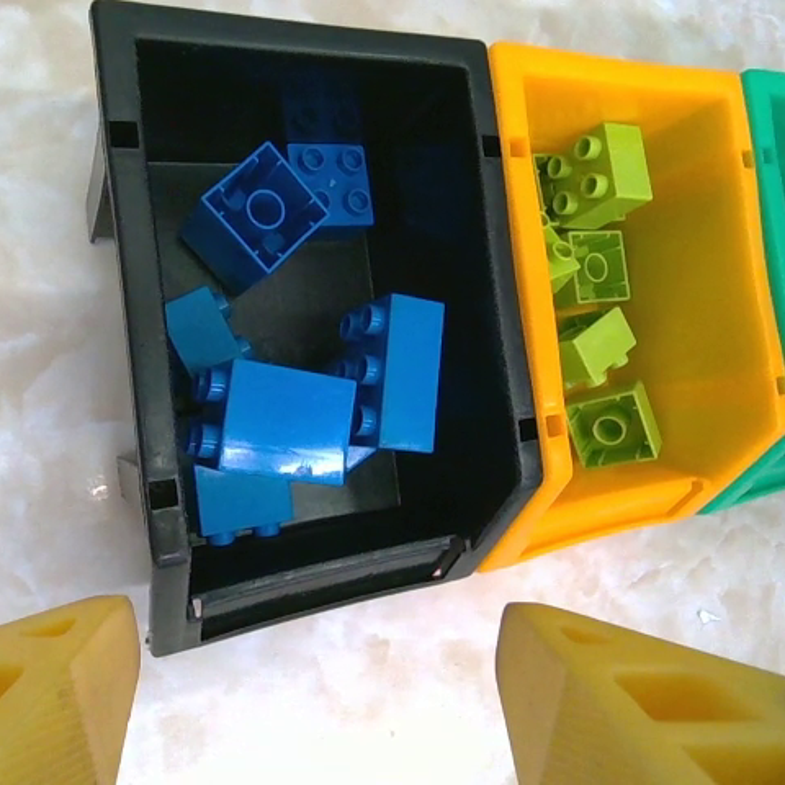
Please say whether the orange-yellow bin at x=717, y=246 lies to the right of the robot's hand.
yep
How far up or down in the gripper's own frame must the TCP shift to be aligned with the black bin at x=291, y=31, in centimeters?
8.6 cm up
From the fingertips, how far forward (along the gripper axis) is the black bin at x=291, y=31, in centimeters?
13.6 cm
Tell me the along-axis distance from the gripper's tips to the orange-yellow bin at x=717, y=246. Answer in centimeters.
18.8 cm
